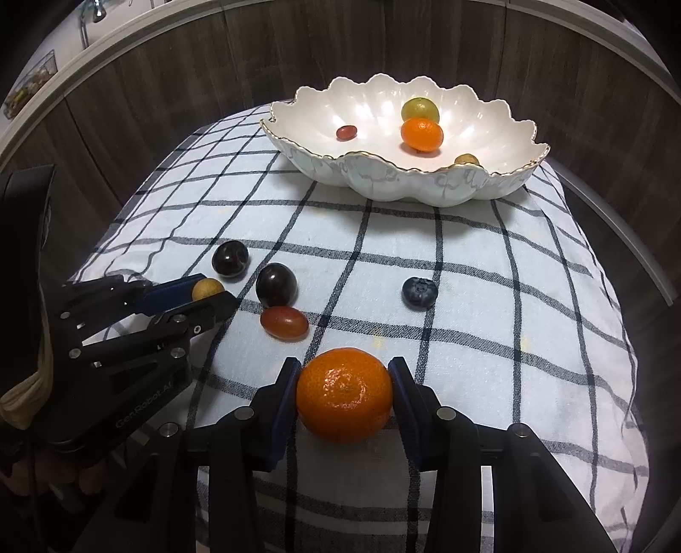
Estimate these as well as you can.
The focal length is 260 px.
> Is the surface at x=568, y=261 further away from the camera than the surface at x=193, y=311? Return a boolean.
true
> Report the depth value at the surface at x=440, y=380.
13.2 cm
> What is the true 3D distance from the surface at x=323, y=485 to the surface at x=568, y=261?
24.3 cm
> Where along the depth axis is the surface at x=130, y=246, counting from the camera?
21.2 cm
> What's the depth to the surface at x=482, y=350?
13.9 cm
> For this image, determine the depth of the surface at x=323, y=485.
10.5 cm
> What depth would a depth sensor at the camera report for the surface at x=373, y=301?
16.3 cm
